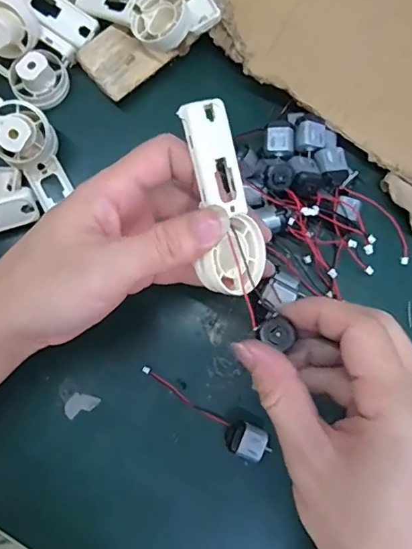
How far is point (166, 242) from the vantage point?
22.3 centimetres

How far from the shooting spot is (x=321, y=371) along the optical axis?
0.841 ft

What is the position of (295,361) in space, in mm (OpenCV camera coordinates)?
(45, 44, 256)

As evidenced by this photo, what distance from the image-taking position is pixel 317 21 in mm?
339

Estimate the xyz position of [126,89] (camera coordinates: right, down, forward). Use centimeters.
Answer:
(-5.6, -13.0, 34.6)

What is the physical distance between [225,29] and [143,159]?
0.530ft

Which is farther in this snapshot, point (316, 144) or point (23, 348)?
point (316, 144)

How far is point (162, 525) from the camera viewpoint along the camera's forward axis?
32.6cm

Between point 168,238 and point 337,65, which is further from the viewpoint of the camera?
point 337,65

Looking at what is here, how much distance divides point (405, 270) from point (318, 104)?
0.409 feet

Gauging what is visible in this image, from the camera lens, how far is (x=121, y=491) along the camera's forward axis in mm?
329

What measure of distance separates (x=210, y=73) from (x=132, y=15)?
65mm

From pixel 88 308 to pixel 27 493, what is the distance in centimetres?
17.3

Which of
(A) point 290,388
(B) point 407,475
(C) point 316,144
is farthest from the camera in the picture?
(C) point 316,144

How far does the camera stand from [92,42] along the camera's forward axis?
1.146 feet

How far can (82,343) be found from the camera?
33.9cm

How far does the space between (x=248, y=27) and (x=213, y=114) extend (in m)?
0.148

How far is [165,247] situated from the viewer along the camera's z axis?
0.731ft

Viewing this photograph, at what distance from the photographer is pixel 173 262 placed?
0.226 m

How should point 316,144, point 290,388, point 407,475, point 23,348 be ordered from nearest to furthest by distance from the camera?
point 407,475 < point 290,388 < point 23,348 < point 316,144

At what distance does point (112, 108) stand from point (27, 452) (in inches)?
9.36

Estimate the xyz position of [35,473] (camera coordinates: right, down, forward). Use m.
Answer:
(-0.108, 0.126, 0.325)

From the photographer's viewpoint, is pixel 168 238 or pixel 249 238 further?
pixel 249 238
